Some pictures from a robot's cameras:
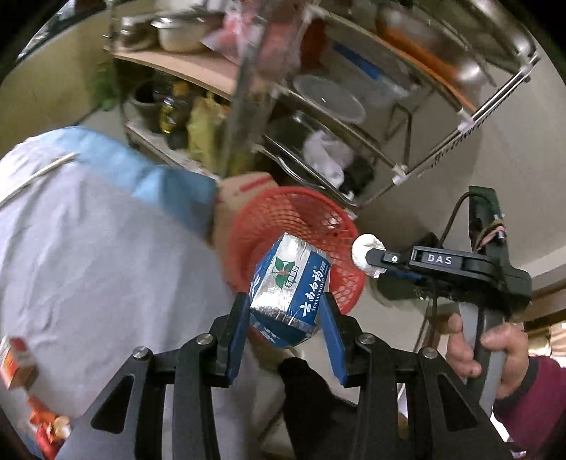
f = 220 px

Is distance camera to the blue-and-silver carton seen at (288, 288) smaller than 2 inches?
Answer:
No
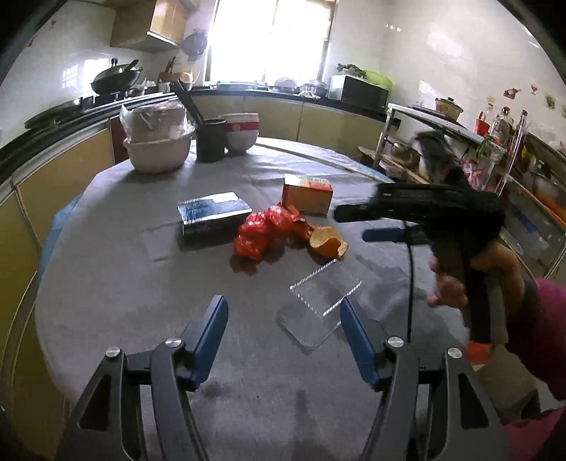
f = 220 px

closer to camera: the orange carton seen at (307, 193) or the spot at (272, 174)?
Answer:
The orange carton seen at (307, 193)
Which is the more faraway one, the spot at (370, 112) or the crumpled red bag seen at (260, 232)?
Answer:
The spot at (370, 112)
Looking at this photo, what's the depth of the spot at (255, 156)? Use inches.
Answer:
~22.4 inches
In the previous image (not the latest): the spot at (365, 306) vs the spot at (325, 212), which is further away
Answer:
The spot at (365, 306)
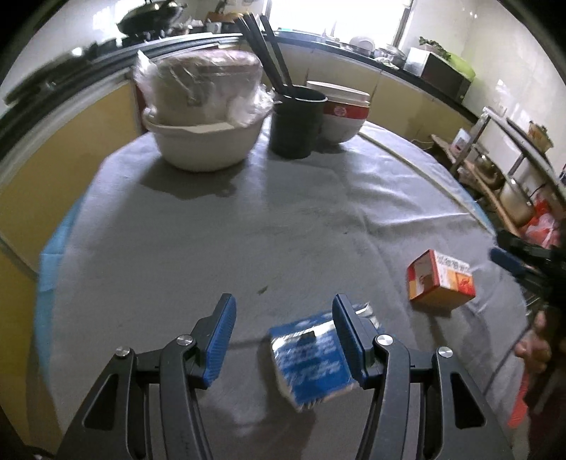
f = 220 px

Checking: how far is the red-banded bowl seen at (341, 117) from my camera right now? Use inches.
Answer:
~11.7 inches
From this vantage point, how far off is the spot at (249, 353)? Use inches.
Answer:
~6.3 inches
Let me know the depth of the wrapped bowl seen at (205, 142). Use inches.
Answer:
~8.5 inches
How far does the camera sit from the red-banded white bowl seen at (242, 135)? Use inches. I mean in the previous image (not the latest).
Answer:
~20.3 inches
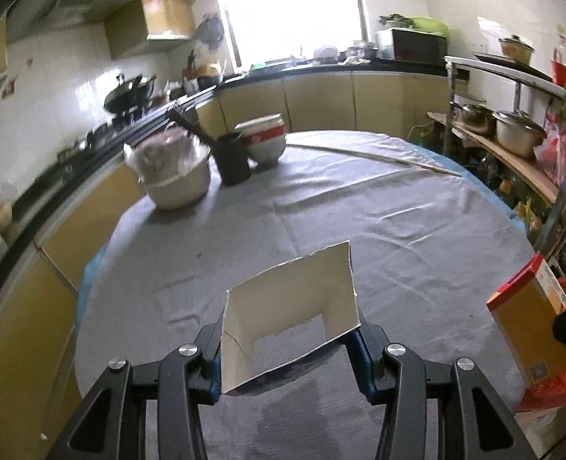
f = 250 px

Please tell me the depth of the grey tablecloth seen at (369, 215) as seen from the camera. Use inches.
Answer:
~15.2 inches
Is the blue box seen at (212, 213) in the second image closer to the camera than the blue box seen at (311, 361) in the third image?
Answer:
No
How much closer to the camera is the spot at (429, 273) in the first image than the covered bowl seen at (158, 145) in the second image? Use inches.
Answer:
8.3 inches
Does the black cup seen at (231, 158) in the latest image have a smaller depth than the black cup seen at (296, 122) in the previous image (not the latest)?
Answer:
No
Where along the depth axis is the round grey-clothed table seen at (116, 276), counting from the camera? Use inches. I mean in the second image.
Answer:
~8.0 inches
